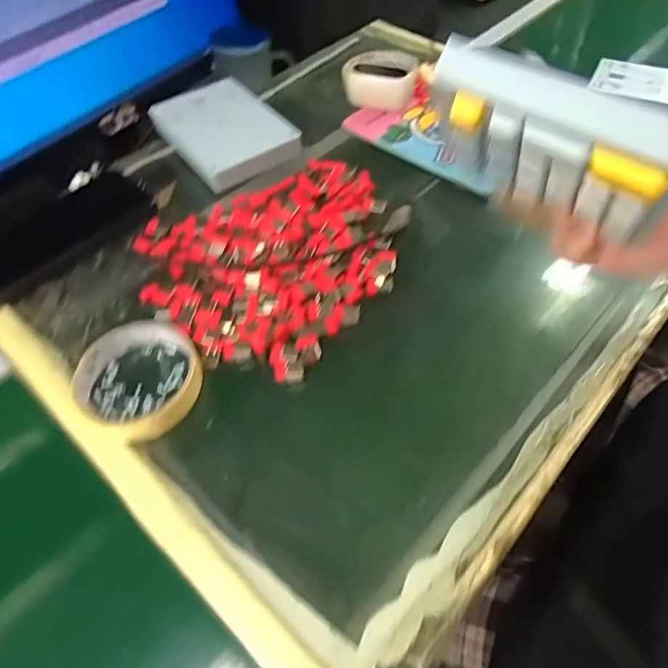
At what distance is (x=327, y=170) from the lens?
1.584 feet

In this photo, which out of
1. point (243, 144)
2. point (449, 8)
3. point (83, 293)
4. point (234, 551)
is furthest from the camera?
point (449, 8)

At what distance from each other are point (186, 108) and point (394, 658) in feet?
1.678

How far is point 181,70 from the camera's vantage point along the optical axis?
676mm

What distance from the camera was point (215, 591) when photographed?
0.277 m

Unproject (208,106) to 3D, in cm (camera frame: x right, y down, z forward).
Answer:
(-13.0, -23.6, 52.0)

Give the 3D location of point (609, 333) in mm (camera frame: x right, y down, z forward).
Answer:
(203, 0, 369)

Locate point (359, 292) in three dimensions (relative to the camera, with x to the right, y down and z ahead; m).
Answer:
(0.020, -0.033, 0.393)

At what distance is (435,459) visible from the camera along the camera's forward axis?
0.434m

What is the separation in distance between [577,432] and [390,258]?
18.9cm

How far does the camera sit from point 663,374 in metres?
0.491

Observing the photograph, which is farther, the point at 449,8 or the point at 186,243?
the point at 449,8

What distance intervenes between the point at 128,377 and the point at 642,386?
466mm

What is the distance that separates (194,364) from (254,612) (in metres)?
0.164

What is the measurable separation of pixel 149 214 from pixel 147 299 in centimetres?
10.3

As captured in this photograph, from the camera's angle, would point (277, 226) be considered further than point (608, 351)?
Yes

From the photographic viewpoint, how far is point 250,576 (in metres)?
0.283

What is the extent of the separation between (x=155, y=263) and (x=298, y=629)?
301mm

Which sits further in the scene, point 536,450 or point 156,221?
point 156,221

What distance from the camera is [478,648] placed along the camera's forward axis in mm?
410

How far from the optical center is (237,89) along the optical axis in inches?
20.80

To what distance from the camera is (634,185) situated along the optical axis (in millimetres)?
246

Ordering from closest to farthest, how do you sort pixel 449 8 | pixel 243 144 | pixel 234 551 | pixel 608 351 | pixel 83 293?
pixel 234 551 → pixel 608 351 → pixel 83 293 → pixel 243 144 → pixel 449 8
